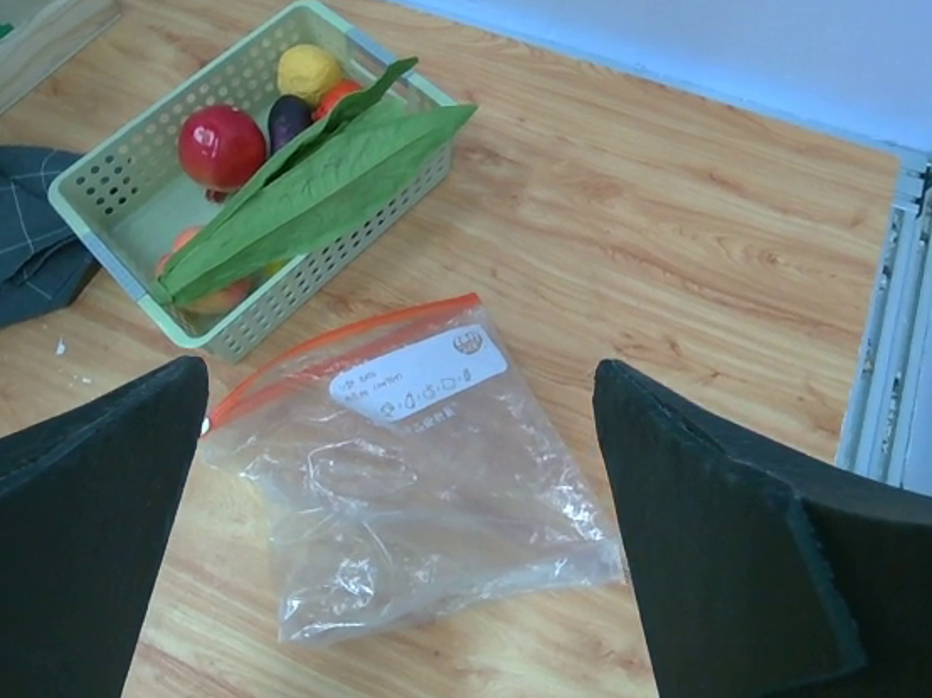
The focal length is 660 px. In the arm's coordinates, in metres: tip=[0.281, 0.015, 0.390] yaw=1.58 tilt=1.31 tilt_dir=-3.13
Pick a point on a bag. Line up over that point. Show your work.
Bag: at (406, 453)
Where the gripper would land: (433, 530)
Gap right in the image: about -0.019 m
Gap up in the image: about 0.049 m
Image right, in the arm's axes = (cos(yaw), sin(yaw)) = (cos(1.58), sin(1.58)) = (-0.009, 1.000)
Image up, in the arm's axes = (-sin(yaw), cos(yaw)) = (-1.000, -0.009)
Move = gap right * image right + gap up * image up = -0.019 * (-0.009, 1.000) + 0.049 * (-1.000, -0.009) = (-0.049, -0.019) m
Target = tip + move = (0.281, 0.015) + (-0.049, -0.019) = (0.232, -0.004) m
Length of the move = sqrt((-0.049)^2 + (-0.019)^2) = 0.053 m
Lined up to begin with (within 0.02 m)? 0.053 >= 0.02, so no
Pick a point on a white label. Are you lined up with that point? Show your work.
White label: at (402, 382)
Where the gripper would land: (433, 530)
Gap right in the image: about -0.021 m
Gap up in the image: about 0.100 m
Image right, in the arm's axes = (cos(yaw), sin(yaw)) = (cos(1.58), sin(1.58)) = (-0.009, 1.000)
Image up, in the arm's axes = (-sin(yaw), cos(yaw)) = (-1.000, -0.009)
Move = gap right * image right + gap up * image up = -0.021 * (-0.009, 1.000) + 0.100 * (-1.000, -0.009) = (-0.100, -0.022) m
Target = tip + move = (0.281, 0.015) + (-0.100, -0.022) = (0.181, -0.007) m
Length of the move = sqrt((-0.100)^2 + (-0.022)^2) = 0.102 m
Lined up (within 0.02 m)? 0.102 >= 0.02, so no
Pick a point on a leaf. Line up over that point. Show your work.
Leaf: at (350, 177)
Where the gripper would land: (433, 530)
Gap right in the image: about -0.058 m
Gap up in the image: about 0.241 m
Image right, in the arm's axes = (cos(yaw), sin(yaw)) = (cos(1.58), sin(1.58)) = (-0.009, 1.000)
Image up, in the arm's axes = (-sin(yaw), cos(yaw)) = (-1.000, -0.009)
Move = gap right * image right + gap up * image up = -0.058 * (-0.009, 1.000) + 0.241 * (-1.000, -0.009) = (-0.240, -0.060) m
Target = tip + move = (0.281, 0.015) + (-0.240, -0.060) = (0.041, -0.045) m
Length of the move = sqrt((-0.240)^2 + (-0.060)^2) = 0.247 m
Lined up to begin with (within 0.02 m)? 0.247 >= 0.02, so no
